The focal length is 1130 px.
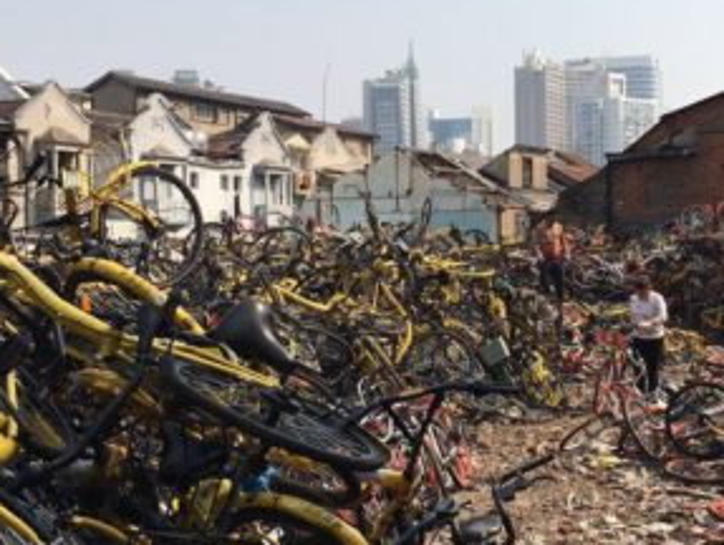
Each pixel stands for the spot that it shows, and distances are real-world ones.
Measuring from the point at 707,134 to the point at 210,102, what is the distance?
2866cm

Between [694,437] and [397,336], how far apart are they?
106 inches

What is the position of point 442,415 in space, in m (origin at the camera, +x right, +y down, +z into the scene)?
(0.68, 1.18, 9.41)

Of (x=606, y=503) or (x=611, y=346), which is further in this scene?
(x=611, y=346)

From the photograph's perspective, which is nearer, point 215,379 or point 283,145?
point 215,379

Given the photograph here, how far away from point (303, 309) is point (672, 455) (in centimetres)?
333

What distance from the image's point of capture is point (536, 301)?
13.7 m

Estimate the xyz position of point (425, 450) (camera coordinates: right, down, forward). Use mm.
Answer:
(374, 1035, 6645)

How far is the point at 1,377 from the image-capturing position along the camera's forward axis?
169 inches

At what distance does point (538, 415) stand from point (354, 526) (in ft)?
23.8

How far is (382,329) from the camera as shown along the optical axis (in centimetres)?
1003

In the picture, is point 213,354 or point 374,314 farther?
point 374,314

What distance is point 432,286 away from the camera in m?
11.9

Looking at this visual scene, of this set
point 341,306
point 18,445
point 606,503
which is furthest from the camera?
point 341,306

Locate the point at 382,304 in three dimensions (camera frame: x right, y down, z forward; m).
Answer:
(0.21, 0.31, 11.20)

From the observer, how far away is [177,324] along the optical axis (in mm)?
4894

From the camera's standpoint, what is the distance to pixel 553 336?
12833mm

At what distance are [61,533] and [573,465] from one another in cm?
648

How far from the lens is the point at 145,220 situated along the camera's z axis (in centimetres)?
834

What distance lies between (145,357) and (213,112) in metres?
50.1

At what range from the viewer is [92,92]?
50227 mm

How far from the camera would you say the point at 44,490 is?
4.06 meters

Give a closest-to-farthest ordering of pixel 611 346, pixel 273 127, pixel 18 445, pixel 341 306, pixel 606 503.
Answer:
pixel 18 445, pixel 606 503, pixel 341 306, pixel 611 346, pixel 273 127
